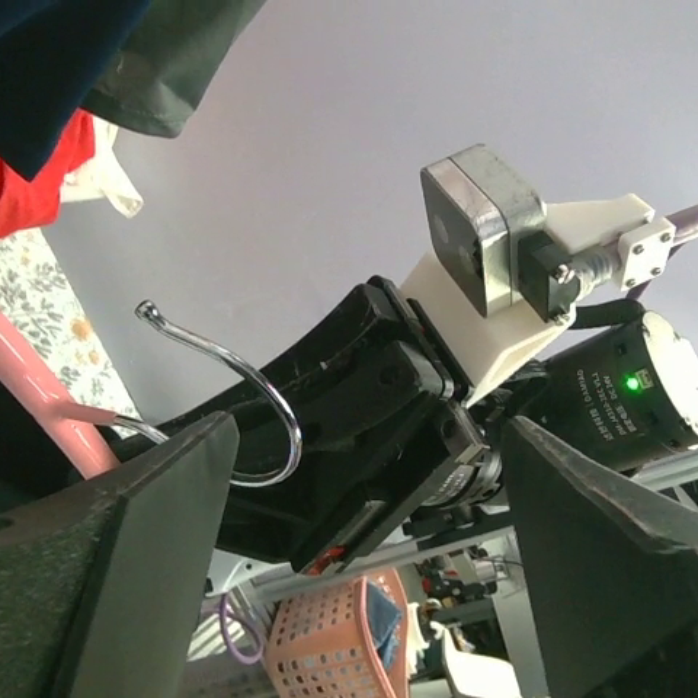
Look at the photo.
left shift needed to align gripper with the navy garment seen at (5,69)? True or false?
True.

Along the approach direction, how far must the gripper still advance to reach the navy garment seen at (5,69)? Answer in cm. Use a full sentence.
The remaining forward travel before the fingers are even with the navy garment seen at (5,69) is 26 cm.

